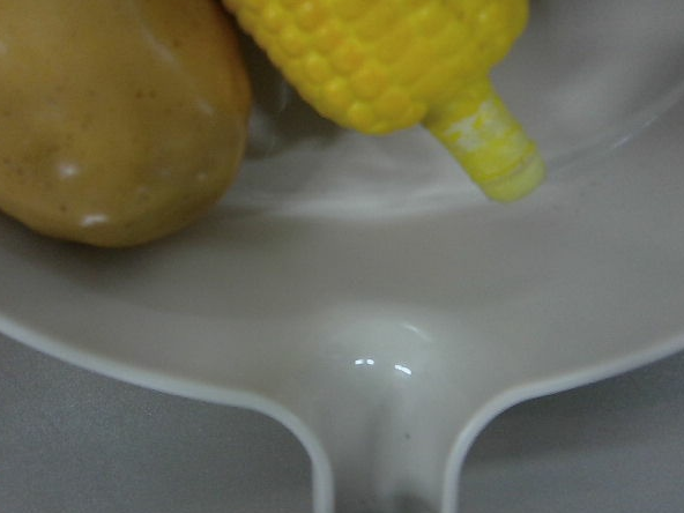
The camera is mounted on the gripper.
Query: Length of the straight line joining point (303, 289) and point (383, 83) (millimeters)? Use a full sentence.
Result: The estimated distance from point (383, 83) to point (303, 289) is 65 mm.
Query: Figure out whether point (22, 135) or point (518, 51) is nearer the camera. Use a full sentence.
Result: In the comparison between point (518, 51) and point (22, 135), the closer to the camera is point (22, 135).
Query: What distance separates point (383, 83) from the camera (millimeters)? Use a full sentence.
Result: From the viewpoint of this photo, point (383, 83) is 109 mm away.
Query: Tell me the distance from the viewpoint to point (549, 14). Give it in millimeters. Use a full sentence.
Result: Point (549, 14) lies at roughly 142 mm from the camera.
